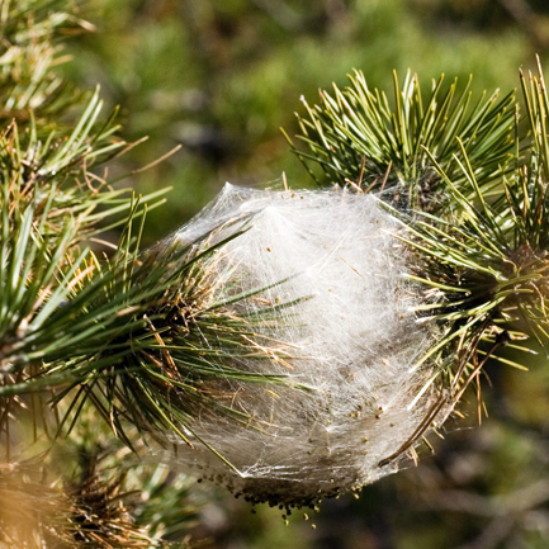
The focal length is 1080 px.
Prompt: What distance separates the caterpillar nest near x=317, y=345 from the camera?
Response: 521 mm

Prompt: Let me know the depth of point x=64, y=334.
Response: 443 mm

Prompt: Quick sanity check: point x=372, y=147 more than 800 mm out from the camera? (yes/no)
Response: No

